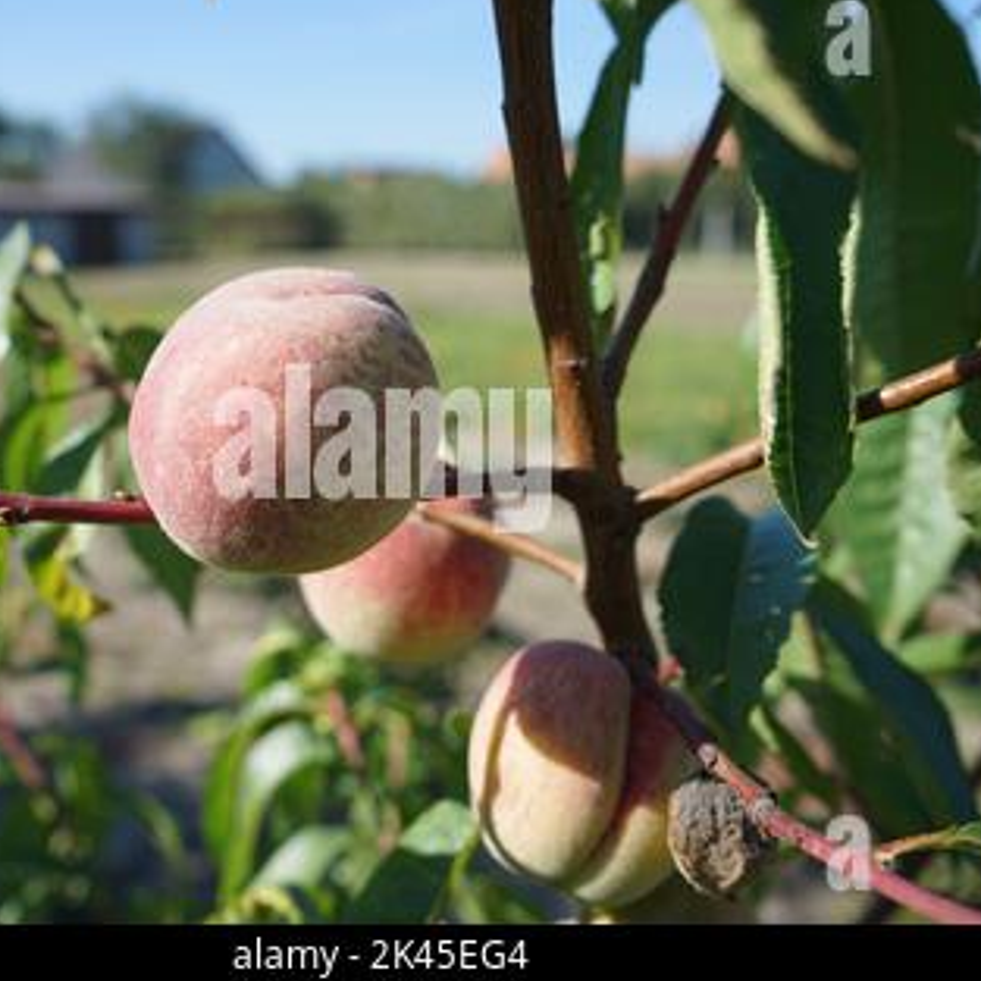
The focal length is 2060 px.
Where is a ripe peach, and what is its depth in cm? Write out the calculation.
Pixel: (286, 427)
Opposite edges: (202, 559), (349, 274)
Span in pixels = √((349 - 202)² + (559 - 274)²) = 321 px
Physical span ≈ 7.0 cm
Depth = focal length · physical span / span in pixels = 2060 · 7.0 / 321 = 44.9 cm
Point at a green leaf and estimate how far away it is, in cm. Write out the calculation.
Pixel: (800, 321)
Opposite edges: (763, 120), (810, 534)
Span in pixels = √((810 - 763)² + (534 - 120)²) = 417 px
Physical span ≈ 8.4 cm
Depth = focal length · physical span / span in pixels = 2060 · 8.4 / 417 = 41.5 cm
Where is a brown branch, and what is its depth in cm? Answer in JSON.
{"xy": [788, 822], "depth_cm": 43.0}
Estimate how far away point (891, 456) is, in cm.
63.3
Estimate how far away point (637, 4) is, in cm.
55.1
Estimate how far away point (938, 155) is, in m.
0.557
